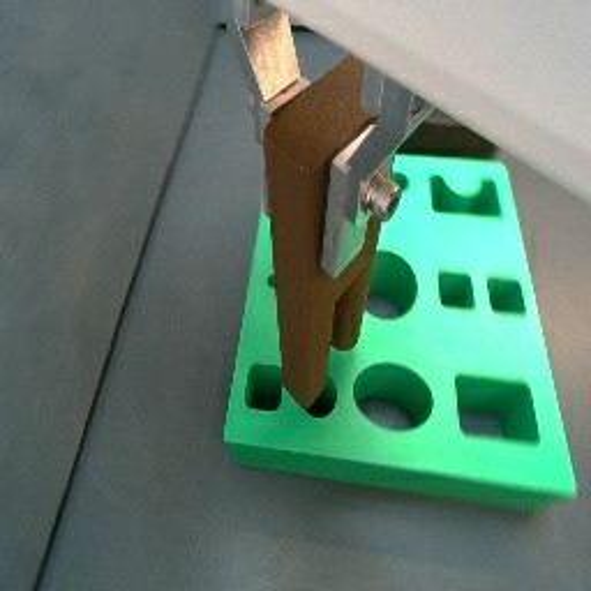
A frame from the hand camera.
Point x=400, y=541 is 0 millimeters above the table.
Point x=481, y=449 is 51 millimeters above the table.
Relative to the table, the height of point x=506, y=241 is 51 millimeters.
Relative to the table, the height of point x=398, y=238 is 51 millimeters.
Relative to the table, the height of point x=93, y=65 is 90 millimeters.
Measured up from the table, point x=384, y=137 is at 231 millimeters.
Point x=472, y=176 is 50 millimeters above the table.
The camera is 297 millimeters above the table.
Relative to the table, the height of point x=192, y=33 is 29 millimeters.
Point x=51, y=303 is 50 millimeters above the table.
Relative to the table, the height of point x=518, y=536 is 0 millimeters.
